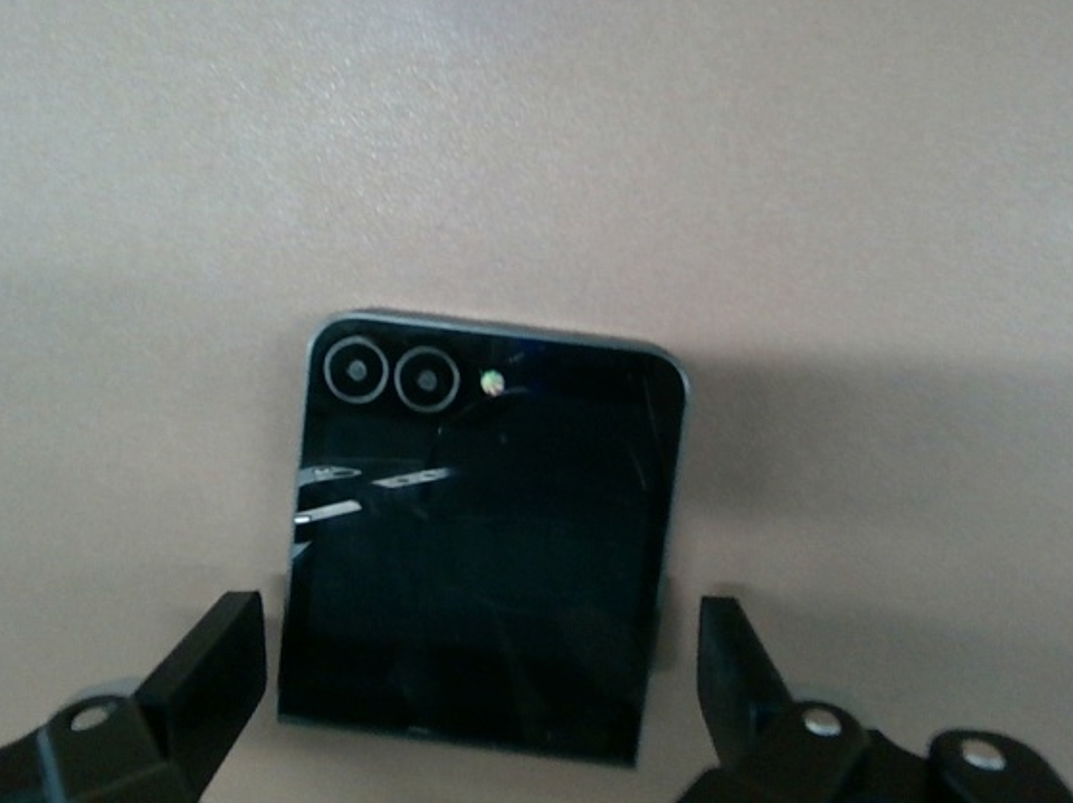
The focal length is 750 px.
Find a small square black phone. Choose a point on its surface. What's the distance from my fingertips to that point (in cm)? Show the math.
Where the fingertips would meet: pixel (488, 615), depth ~ 16.4 cm
Small square black phone: pixel (487, 467), depth ~ 14.4 cm
Ahead = object depth - fingertip depth = 14.4 - 16.4 = -2.0 cm
Right of the fingertips ~ 0.1 cm
Down from the fingertips ~ -3.6 cm
Distance = sqrt(ahead**2 + right**2 + down**2) = sqrt((-2.0)**2 + 0.1**2 + (-3.6)**2) = 4.1 cm
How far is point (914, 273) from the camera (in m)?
0.148
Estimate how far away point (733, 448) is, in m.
0.153
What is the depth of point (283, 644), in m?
0.148
